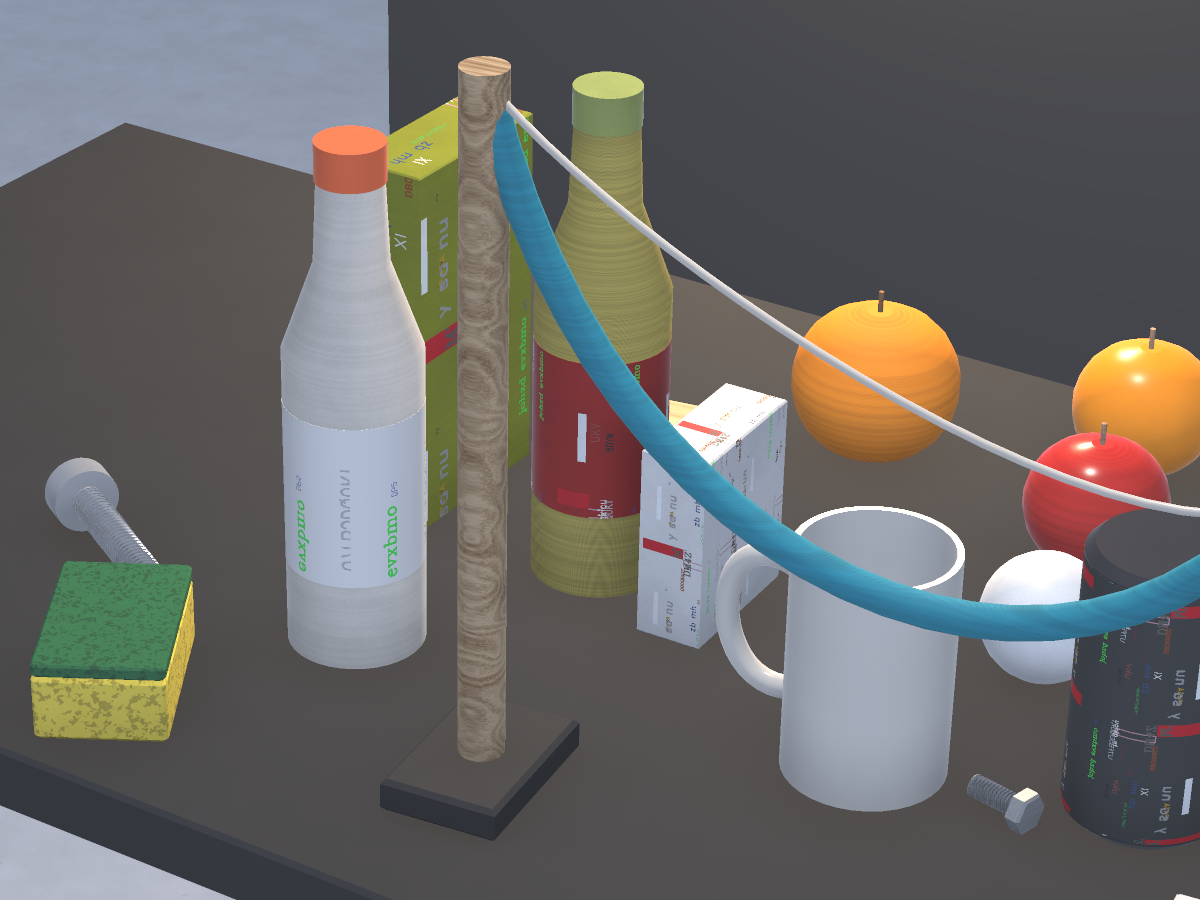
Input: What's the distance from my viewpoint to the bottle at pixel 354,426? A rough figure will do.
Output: 141 cm, roughly.
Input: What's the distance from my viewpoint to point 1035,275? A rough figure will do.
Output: 204 cm, roughly.
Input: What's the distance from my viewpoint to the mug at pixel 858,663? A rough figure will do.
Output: 135 cm, roughly.
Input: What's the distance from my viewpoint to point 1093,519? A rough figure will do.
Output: 152 cm, roughly.
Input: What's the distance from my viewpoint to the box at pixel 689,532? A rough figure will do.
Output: 146 cm, roughly.
